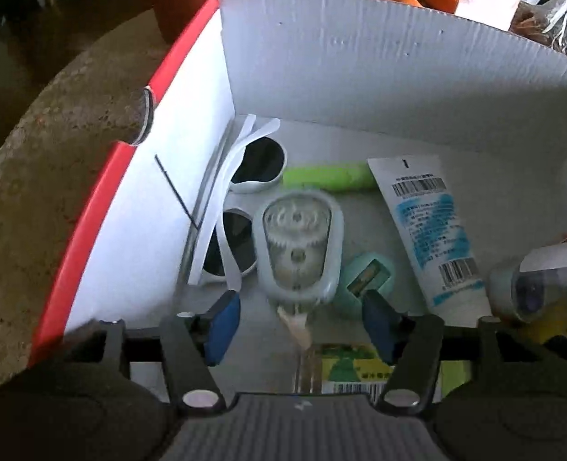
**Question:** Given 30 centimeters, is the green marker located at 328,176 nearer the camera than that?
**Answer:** yes

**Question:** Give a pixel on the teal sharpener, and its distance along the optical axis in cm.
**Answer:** 365,277, 17.6 centimeters

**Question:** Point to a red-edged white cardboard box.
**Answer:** 351,62

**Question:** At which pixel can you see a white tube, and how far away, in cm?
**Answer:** 434,231, 17.7 centimeters

